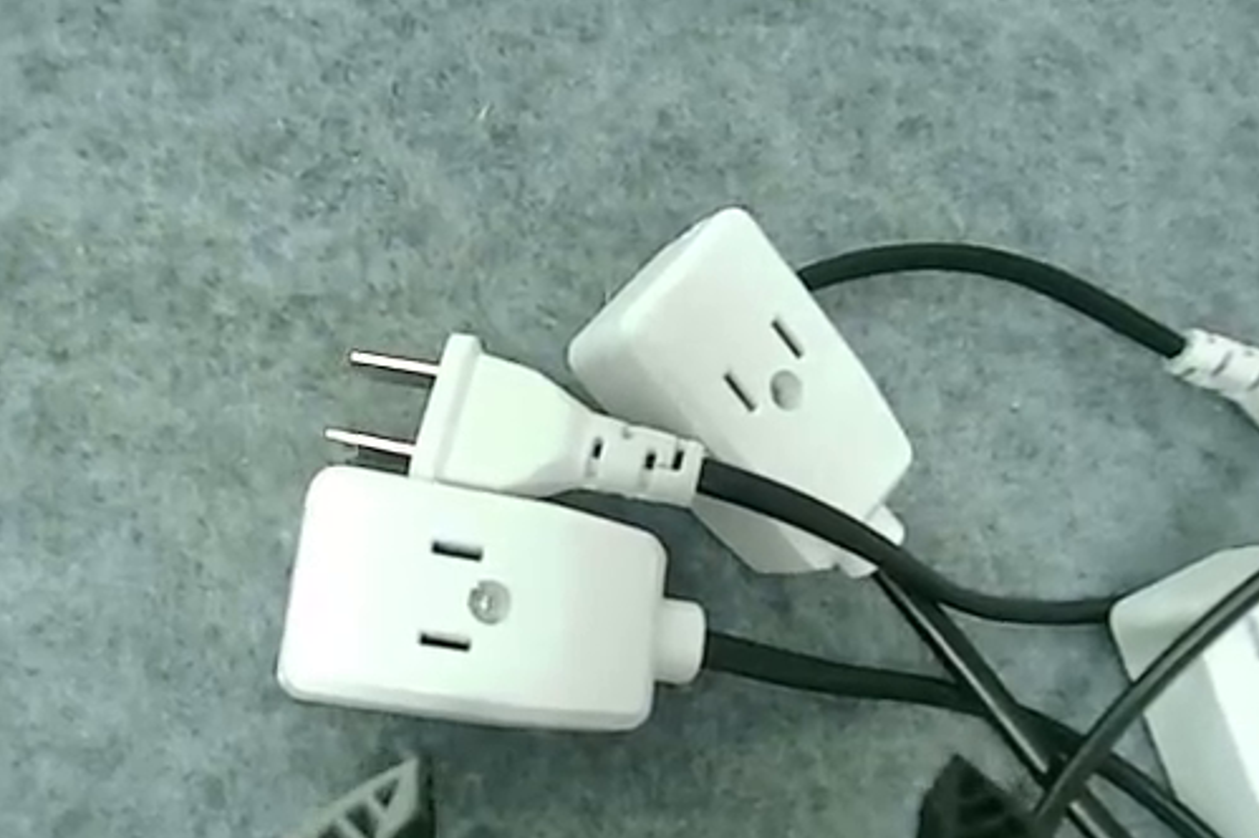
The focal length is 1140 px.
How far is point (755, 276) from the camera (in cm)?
16.3
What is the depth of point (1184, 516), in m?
0.21
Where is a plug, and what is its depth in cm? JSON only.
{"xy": [445, 601], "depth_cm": 14.8}
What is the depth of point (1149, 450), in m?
0.21
